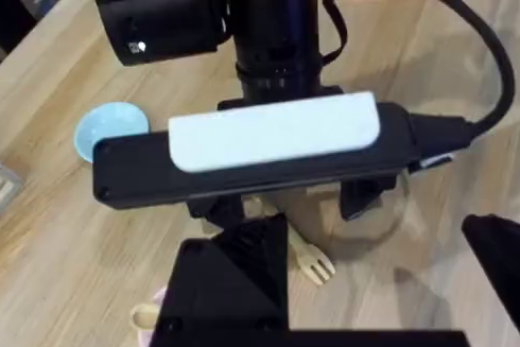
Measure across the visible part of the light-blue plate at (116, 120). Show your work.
Physical size ≈ 7.8 cm
Edges: (73, 145), (140, 110)
Size in the image = √((140 - 73)² + (145 - 110)²) = 76 px
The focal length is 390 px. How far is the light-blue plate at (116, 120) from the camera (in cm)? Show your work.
Depth = focal length · physical size / size in the image = 390 · 7.8 / 76 = 40.0 cm
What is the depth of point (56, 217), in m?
0.386
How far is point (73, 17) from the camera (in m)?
0.505
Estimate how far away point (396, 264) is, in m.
0.360
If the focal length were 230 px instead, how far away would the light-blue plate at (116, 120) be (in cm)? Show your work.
Depth = focal length · physical size / size in the image = 230 · 7.8 / 76 = 23.6 cm
